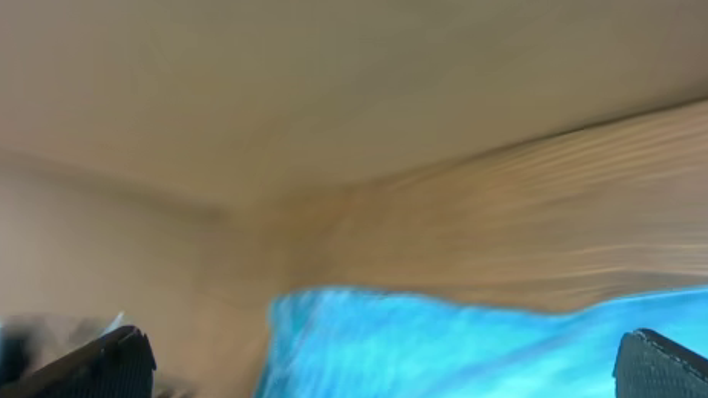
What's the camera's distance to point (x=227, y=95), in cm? About 53.9 cm from the camera.
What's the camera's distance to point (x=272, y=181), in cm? About 84.9 cm from the camera.
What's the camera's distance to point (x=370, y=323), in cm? About 65.3 cm from the camera.
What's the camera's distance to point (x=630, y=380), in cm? About 8.9 cm from the camera.
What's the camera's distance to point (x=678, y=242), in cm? About 40.2 cm from the camera.
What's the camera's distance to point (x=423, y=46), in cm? About 40.2 cm from the camera.
